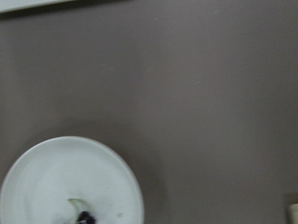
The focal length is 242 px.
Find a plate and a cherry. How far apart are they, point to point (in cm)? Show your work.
Plate: at (34, 179), depth ≈ 34.5 cm
Cherry: at (84, 218), depth ≈ 33.5 cm
Difference in the image plane ≈ 8.9 cm
Depth difference = 34.5 - 33.5 = 1.0 cm
Straight-line distance = √(difference in the image plane² + depth difference²) = √(8.9² + 1.0²) = 9.0 cm
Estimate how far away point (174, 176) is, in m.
0.328
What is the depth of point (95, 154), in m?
0.334
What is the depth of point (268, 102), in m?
0.314
